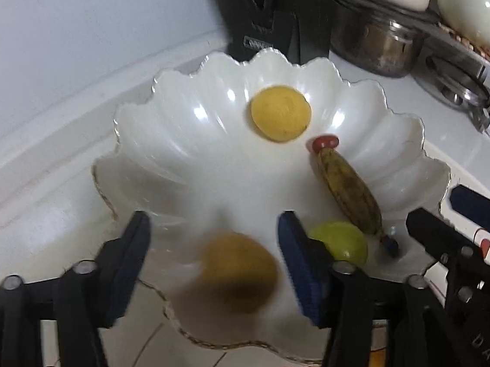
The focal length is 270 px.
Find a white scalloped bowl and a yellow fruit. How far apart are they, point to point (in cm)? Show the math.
White scalloped bowl: at (191, 161), depth ≈ 25.4 cm
Yellow fruit: at (280, 110), depth ≈ 24.2 cm
Gap across the image ≈ 9.6 cm
Depth gap = 25.4 - 24.2 = 1.2 cm
Straight-line distance = sqrt(gap across the image^2 + depth gap^2) = sqrt(9.6^2 + 1.2^2) = 9.7 cm
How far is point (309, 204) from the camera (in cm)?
22.4
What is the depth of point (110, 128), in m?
0.298
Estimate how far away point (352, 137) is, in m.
0.261
